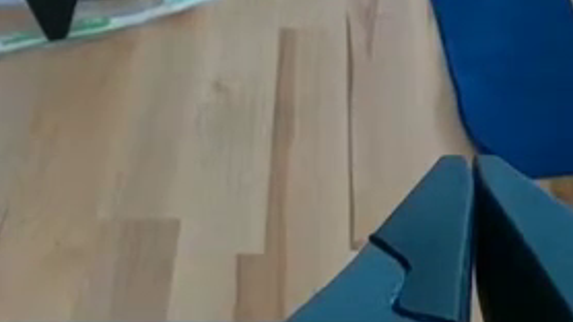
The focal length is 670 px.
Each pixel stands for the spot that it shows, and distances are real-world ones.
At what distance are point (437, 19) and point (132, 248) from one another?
231 mm

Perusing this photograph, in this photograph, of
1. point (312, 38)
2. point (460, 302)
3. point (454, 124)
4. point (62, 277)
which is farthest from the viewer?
point (312, 38)

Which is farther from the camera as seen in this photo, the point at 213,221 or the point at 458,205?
the point at 213,221

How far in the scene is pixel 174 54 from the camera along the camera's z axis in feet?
1.415

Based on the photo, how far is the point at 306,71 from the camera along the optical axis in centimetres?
41.9

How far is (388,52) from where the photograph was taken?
0.424m

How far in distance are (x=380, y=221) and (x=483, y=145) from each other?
0.248 feet

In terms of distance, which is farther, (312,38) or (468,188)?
(312,38)

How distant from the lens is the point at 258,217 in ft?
1.212

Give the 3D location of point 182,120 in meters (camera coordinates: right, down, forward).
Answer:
(-0.057, -0.024, 0.404)

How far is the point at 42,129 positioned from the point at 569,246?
1.235 ft

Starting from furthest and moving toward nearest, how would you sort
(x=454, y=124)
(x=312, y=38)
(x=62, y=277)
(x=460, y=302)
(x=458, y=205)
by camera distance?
(x=312, y=38) → (x=454, y=124) → (x=62, y=277) → (x=458, y=205) → (x=460, y=302)

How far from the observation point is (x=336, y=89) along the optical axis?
41.0cm

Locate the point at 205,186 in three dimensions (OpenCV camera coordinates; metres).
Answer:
(-0.041, 0.013, 0.381)

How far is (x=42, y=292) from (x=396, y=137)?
195mm

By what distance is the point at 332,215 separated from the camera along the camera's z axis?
0.367 meters

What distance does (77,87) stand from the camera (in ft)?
1.382

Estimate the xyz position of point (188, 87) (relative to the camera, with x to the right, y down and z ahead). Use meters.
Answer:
(-0.056, -0.045, 0.417)

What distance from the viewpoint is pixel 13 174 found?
0.392 meters

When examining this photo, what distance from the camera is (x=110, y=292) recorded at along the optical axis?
35.4 centimetres

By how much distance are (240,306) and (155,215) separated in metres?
0.068

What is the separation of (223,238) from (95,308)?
0.215ft

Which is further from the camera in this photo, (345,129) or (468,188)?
(345,129)
